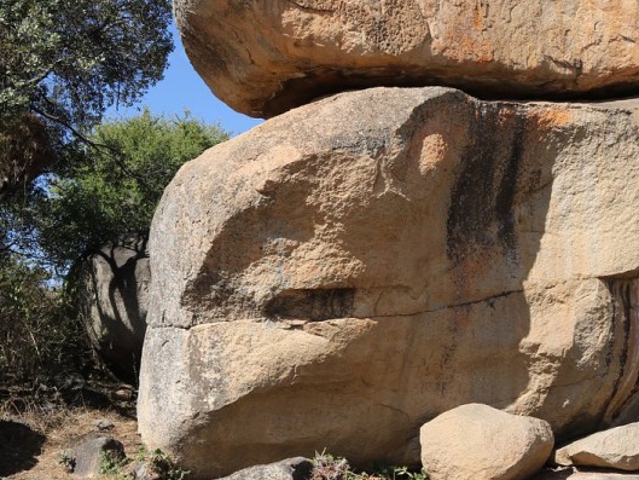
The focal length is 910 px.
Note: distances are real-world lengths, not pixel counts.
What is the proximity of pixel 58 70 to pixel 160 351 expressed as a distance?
5.67 m

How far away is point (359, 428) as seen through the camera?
710 cm

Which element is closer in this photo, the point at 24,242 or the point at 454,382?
the point at 454,382

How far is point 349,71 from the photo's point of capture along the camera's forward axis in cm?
711

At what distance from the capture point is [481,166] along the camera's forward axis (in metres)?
7.01

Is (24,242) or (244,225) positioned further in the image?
(24,242)

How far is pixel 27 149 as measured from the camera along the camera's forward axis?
11124 millimetres

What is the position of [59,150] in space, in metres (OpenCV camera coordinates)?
(-3.46, -1.19, 12.03)

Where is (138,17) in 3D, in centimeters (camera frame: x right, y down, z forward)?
(-245, -300, 1231)

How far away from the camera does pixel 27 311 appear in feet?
37.8

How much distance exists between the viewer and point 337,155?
20.5ft

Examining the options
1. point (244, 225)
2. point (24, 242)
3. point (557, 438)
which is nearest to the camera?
point (244, 225)

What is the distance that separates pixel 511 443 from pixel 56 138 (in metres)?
7.86

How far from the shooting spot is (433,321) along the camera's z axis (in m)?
7.05

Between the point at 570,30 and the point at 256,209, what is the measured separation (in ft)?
10.3

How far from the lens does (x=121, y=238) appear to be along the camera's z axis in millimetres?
12688

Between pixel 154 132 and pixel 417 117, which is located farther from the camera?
pixel 154 132

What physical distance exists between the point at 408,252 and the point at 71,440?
502 centimetres

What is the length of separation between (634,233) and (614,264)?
0.28 m

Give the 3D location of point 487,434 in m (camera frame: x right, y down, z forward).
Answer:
(1.23, 1.43, 6.67)

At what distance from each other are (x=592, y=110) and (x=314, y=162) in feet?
8.07

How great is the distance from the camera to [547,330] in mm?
7261

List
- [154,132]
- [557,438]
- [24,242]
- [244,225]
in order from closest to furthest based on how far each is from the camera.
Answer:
[244,225] → [557,438] → [24,242] → [154,132]
